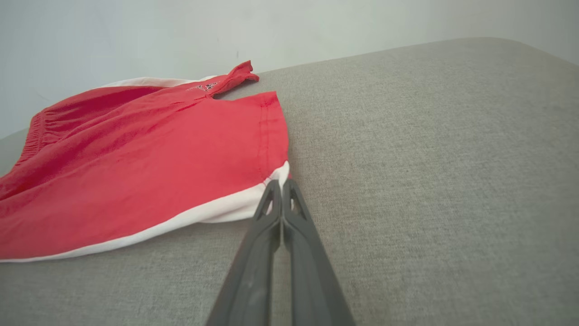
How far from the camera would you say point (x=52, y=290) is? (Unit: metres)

0.139 m

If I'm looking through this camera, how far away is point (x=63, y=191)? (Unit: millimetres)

178 mm

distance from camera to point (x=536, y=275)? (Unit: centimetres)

10.2 cm

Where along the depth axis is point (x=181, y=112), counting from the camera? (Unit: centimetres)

21.9 cm

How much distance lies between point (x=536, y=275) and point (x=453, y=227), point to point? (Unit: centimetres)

4.1 cm

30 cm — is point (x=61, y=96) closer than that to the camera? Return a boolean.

false

